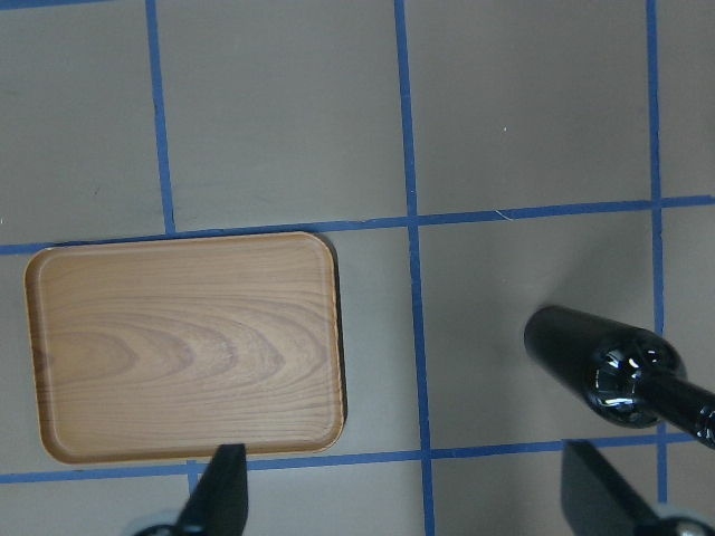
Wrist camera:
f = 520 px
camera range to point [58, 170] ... 519 millimetres
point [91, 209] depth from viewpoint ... 521 millimetres
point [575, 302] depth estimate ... 523 millimetres
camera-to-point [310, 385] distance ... 529 millimetres
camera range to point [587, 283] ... 522 millimetres
